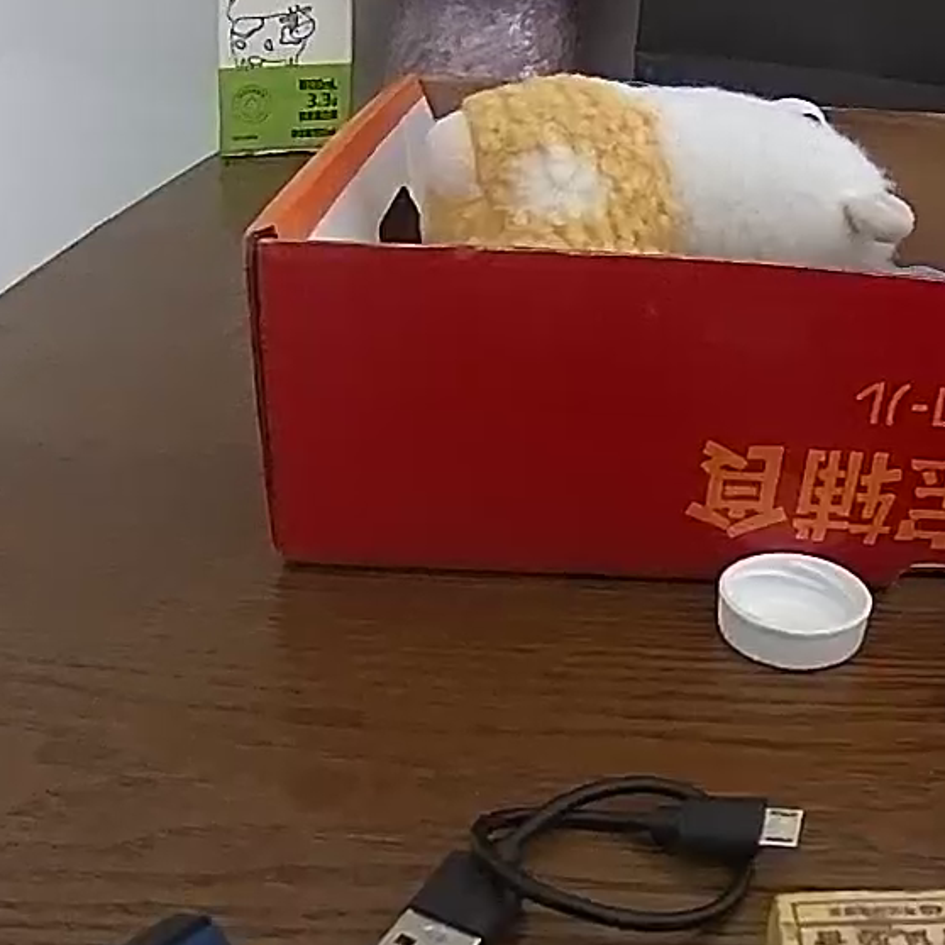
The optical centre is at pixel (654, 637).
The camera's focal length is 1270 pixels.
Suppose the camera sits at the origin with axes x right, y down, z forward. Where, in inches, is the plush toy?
(0.1, -4.1, 11.1)

